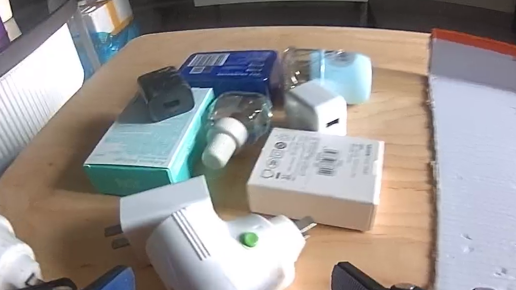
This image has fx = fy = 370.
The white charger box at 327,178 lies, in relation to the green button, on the right side of it in the image.
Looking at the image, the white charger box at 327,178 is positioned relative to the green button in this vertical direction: up.
